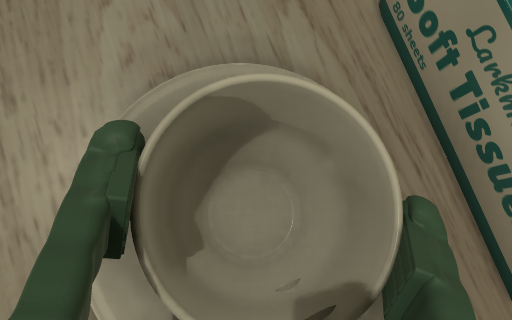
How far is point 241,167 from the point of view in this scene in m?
0.171

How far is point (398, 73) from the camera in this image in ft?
0.704

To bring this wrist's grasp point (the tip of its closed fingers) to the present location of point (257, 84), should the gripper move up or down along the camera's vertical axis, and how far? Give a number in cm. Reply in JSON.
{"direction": "up", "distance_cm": 3.8}

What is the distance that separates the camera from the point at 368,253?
12.9 cm

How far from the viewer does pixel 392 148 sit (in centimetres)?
20.4

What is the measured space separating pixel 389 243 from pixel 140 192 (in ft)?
0.266

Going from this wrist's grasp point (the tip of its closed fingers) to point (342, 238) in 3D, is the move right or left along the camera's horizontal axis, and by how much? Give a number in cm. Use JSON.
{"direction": "right", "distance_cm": 3.1}

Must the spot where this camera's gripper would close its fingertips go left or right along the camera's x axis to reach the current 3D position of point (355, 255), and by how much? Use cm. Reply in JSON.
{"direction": "right", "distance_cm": 3.3}

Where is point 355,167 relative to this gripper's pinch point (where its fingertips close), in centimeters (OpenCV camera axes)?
(3.4, -0.9, 0.6)

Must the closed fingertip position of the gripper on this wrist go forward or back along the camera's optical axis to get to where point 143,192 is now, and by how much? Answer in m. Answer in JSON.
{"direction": "back", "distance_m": 0.021}

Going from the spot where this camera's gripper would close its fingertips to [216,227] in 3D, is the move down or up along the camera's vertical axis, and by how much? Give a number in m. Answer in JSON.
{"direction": "down", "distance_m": 0.018}

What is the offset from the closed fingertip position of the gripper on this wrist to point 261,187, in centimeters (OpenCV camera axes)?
(-0.2, 0.1, 3.7)

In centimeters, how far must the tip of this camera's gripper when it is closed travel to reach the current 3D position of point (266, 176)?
3.9

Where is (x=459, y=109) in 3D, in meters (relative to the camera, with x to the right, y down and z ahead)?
(0.103, -0.025, 0.185)

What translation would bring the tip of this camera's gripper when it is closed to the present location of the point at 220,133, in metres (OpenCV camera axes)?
(-0.019, -0.023, 0.019)

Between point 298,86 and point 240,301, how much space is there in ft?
0.275

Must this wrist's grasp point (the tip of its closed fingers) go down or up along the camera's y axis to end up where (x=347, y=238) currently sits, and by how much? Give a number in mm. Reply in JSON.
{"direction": "down", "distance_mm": 19}

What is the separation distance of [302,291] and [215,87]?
0.085 metres

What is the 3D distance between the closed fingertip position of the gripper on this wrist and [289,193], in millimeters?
40

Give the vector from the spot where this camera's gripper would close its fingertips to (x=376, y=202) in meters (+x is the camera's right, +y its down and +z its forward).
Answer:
(0.039, 0.003, -0.004)
